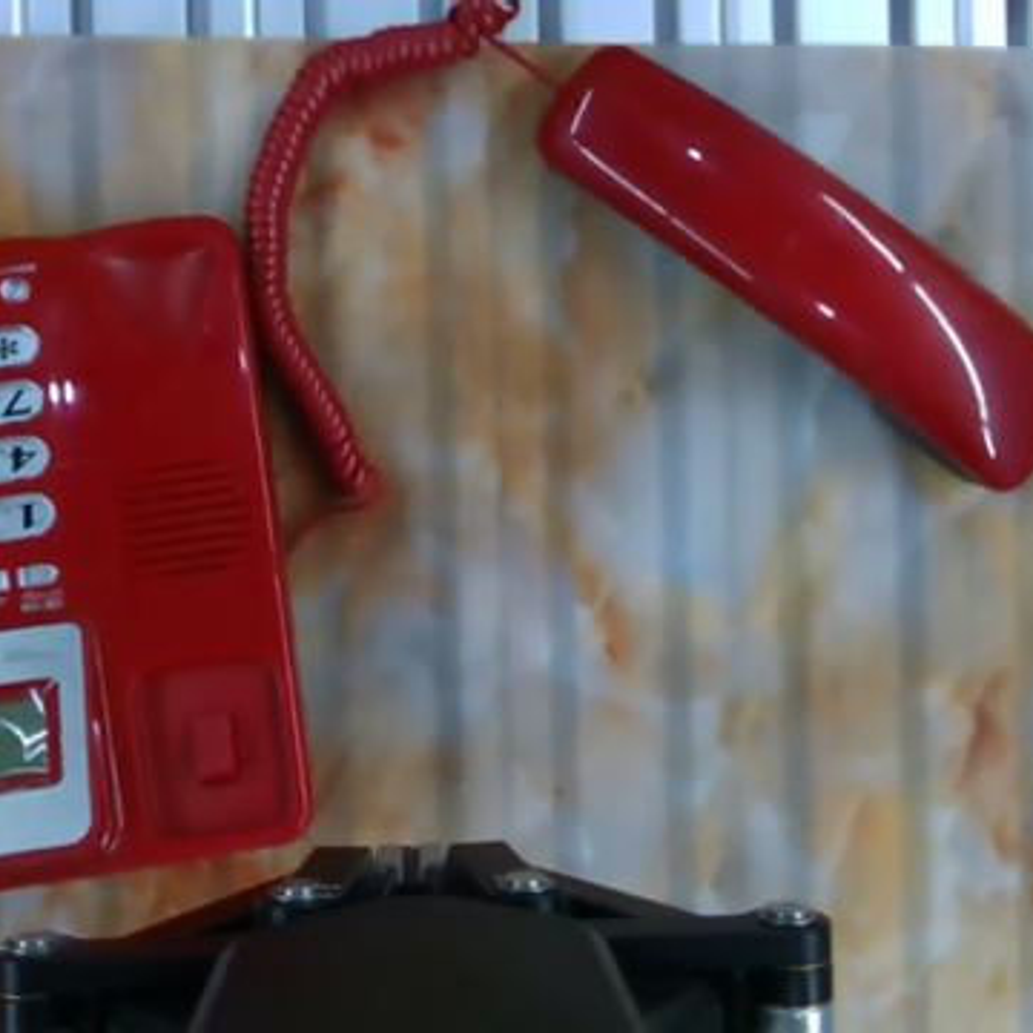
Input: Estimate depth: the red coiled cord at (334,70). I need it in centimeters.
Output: 43.1 cm.
